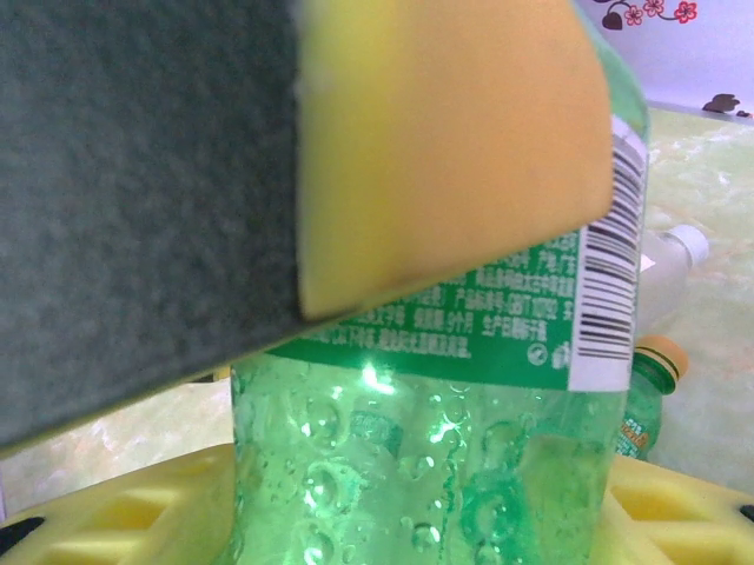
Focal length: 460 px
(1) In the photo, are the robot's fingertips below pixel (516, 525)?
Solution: no
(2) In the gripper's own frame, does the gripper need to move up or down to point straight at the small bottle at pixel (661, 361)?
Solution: down
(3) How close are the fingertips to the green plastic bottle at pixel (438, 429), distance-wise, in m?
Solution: 0.041 meters
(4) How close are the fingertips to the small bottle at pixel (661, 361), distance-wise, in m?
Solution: 0.230 meters
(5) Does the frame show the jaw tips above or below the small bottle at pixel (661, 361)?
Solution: below
